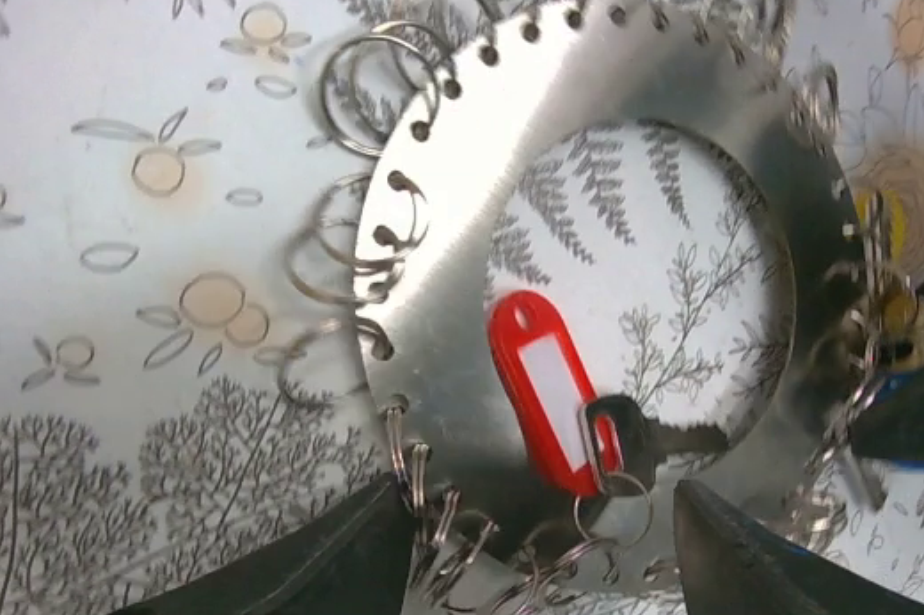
If this photo were turned upside down, would the yellow tag @ [900, 224] show up to the right or left of the red-tagged key @ [539, 367]?
Answer: left
If the image were flipped so that left becomes right, which side of the red-tagged key @ [539, 367] would the yellow tag @ [900, 224] be on, left or right?
Answer: left
